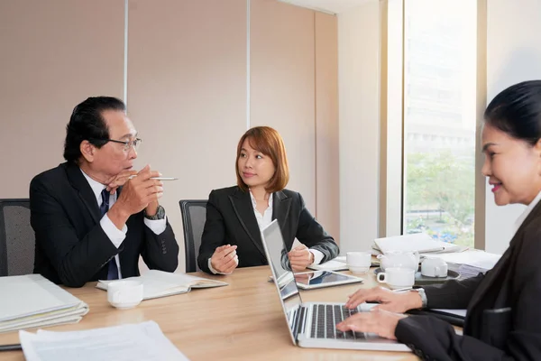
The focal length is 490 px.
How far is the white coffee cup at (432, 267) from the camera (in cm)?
175.9
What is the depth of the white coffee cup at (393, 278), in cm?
161.4
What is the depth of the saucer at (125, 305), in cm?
135.8
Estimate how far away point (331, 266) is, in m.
2.031
